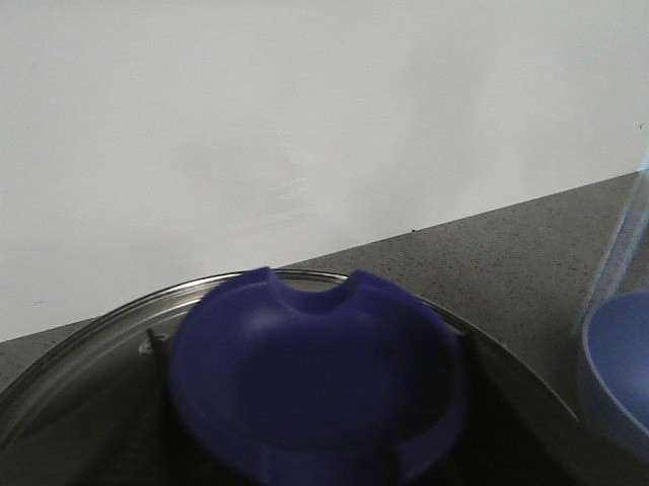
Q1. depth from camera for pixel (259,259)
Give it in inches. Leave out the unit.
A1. 17.1

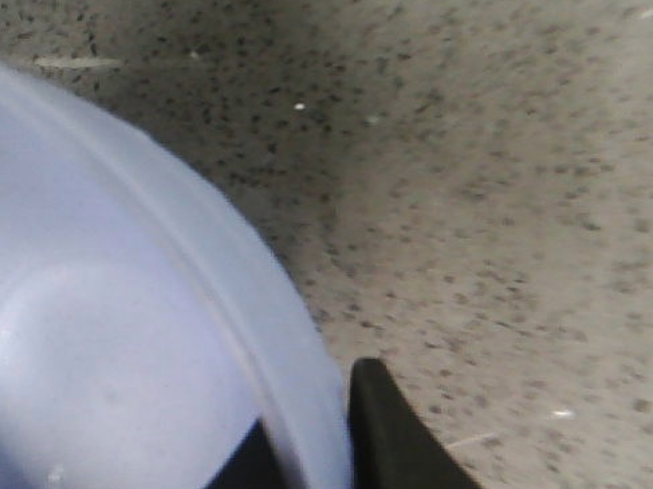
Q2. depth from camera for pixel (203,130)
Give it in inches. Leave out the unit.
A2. 7.0

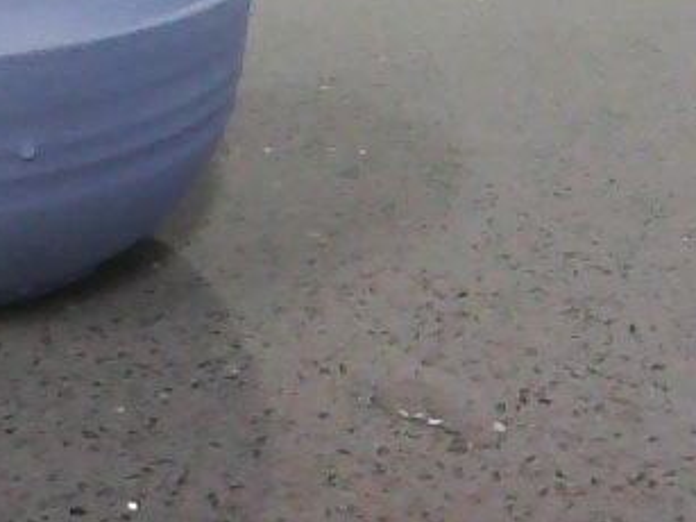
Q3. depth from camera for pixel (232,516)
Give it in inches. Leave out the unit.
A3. 8.2

